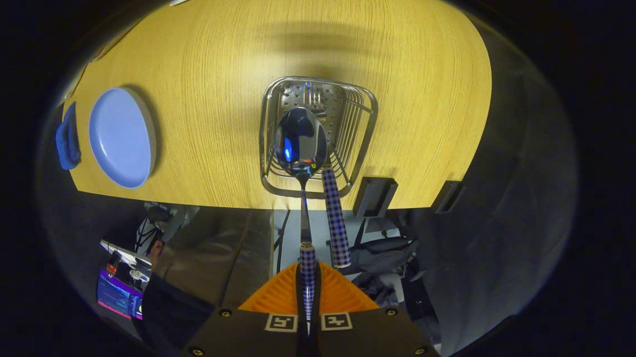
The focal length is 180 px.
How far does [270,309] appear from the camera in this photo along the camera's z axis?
0.069 metres

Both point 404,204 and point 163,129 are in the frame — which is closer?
point 163,129

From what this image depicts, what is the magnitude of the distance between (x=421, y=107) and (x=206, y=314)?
51.1 cm

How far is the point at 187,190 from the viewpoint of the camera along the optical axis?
0.875 feet

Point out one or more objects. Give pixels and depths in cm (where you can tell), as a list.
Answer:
- fork (335, 218): 14.3 cm
- holder (365, 103): 21.3 cm
- spoon (301, 142)

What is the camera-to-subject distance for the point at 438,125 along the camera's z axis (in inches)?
9.19

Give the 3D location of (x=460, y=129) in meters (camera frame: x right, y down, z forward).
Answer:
(0.243, -0.103, 0.236)

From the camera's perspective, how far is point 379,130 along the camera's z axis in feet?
0.781

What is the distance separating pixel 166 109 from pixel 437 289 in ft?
4.828

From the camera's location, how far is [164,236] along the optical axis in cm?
98.0

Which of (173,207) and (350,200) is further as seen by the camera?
(173,207)

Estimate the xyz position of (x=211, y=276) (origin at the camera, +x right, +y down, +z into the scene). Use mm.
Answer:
(-219, 226, 281)

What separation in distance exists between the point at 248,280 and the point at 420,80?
0.512 meters

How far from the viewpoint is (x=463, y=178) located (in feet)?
1.004

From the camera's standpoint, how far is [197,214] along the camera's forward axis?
20.84 inches

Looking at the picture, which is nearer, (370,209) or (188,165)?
(188,165)

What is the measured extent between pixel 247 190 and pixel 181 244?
0.315m

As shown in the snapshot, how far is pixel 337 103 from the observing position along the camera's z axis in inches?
8.24
